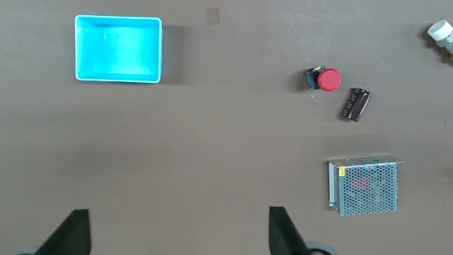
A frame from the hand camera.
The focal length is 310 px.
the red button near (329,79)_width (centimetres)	4
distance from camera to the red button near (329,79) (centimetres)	51
